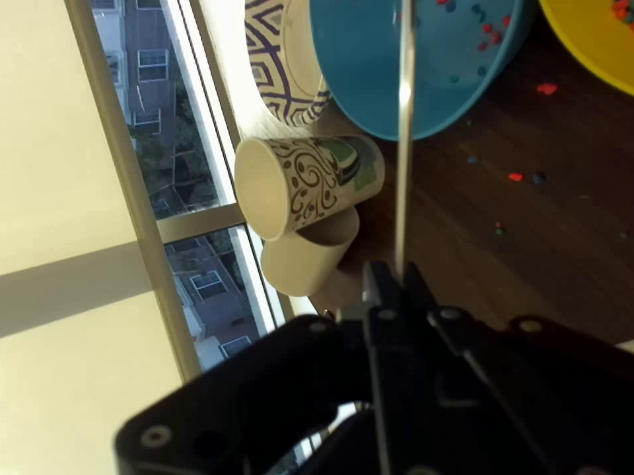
**Find the depth of the spot at (84, 260). Tell me briefly.**
Depth: 78.1 cm.

**Find the depth of the adjacent yellow bowl at (618, 63). Tell me briefly.**
Depth: 21.2 cm.

**Find the depth of the blue bowl at (357, 66). Tell me briefly.**
Depth: 36.1 cm.

**Find the depth of the spot at (591, 64). Tell me briefly.**
Depth: 21.4 cm.

**Find the depth of the spot at (347, 107). Tell me briefly.**
Depth: 35.1 cm.

**Find the depth of the spot at (616, 152). Tell me briefly.**
Depth: 27.7 cm.

